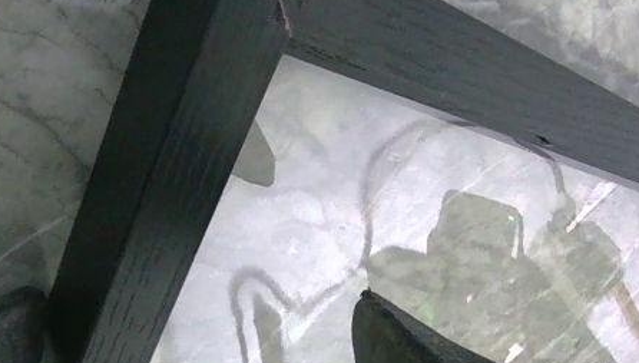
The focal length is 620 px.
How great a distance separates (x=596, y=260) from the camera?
0.295 m

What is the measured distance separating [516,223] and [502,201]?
17mm

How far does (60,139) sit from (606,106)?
0.185 meters

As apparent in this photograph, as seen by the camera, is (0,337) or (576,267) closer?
(0,337)

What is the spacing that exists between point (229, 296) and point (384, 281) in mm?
61

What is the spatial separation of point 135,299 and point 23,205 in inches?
1.29

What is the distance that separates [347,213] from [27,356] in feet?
0.327

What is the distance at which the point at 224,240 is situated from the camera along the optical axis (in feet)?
0.548

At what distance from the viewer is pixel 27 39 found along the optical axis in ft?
0.377

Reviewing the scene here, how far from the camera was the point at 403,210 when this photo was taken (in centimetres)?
20.3

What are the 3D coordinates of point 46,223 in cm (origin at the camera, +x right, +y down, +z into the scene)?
(-6.3, 0.9, 13.4)

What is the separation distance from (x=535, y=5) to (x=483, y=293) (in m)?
0.113

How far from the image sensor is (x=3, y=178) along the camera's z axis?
0.406 feet

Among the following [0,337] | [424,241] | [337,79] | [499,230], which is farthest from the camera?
[499,230]

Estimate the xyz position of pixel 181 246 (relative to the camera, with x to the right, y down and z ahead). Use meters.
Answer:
(-0.032, 0.015, 0.140)

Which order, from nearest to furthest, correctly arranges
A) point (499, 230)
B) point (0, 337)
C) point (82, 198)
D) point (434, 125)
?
1. point (0, 337)
2. point (82, 198)
3. point (434, 125)
4. point (499, 230)

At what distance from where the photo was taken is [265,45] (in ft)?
0.426

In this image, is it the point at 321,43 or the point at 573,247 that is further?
the point at 573,247

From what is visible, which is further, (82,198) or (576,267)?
(576,267)

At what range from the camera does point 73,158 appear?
0.131 meters

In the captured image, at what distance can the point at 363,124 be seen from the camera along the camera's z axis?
176 mm

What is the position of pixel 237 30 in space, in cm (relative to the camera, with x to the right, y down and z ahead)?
(-1.7, -2.9, 12.3)

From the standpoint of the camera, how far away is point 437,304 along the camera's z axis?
0.789 feet
